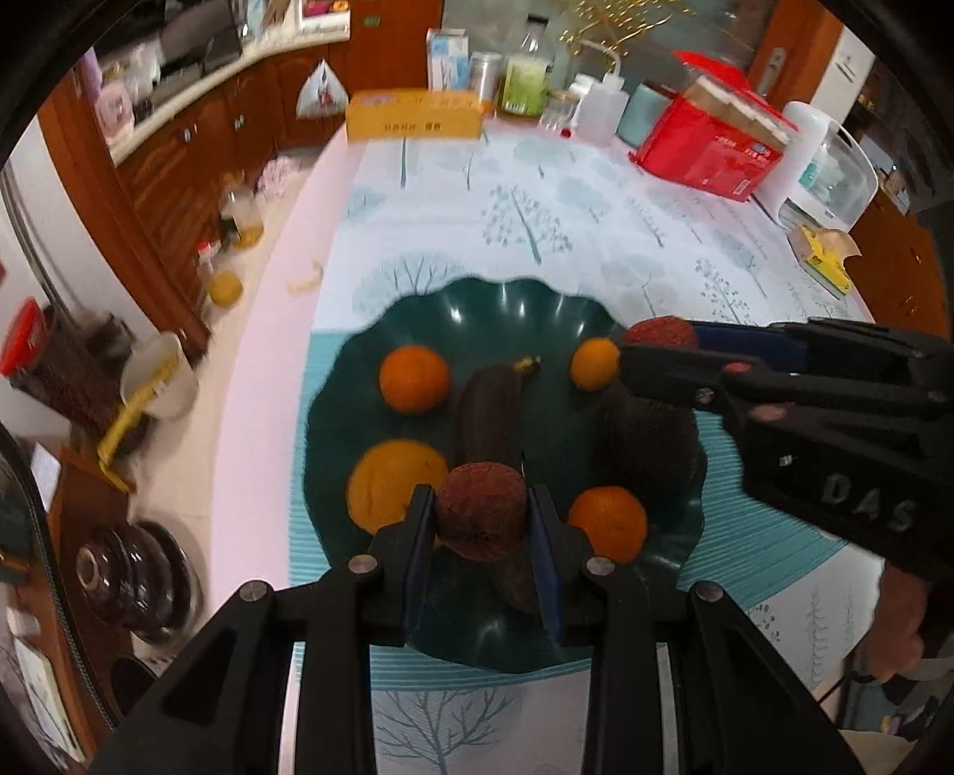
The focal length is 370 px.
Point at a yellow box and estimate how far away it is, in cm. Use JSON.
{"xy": [399, 111], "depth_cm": 34.8}
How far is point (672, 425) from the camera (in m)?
0.178
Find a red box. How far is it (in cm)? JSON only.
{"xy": [720, 138], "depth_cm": 33.3}
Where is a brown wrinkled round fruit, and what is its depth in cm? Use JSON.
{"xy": [482, 499], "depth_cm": 10.7}
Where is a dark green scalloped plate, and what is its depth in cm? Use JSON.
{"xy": [475, 321], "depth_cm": 23.9}
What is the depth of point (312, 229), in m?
0.286
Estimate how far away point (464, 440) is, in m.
0.181
